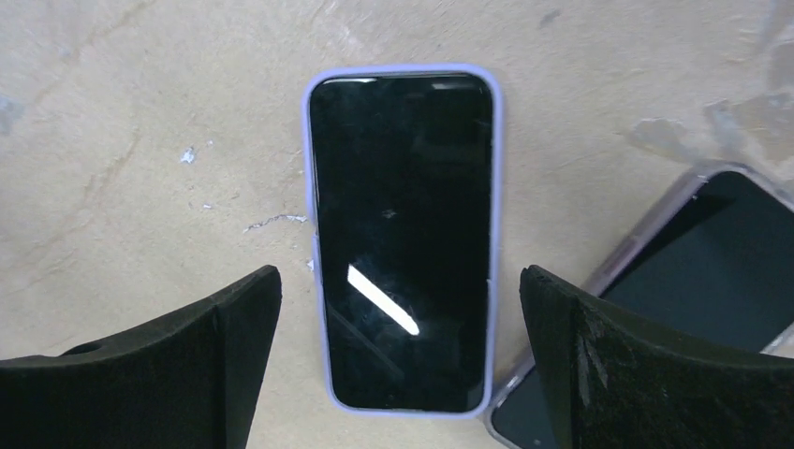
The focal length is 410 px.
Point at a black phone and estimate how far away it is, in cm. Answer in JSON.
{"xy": [404, 122], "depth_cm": 15.4}
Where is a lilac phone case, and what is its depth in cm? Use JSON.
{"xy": [470, 69], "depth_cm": 15.4}
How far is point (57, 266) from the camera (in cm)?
19.6
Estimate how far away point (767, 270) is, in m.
0.155
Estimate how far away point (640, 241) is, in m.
0.159
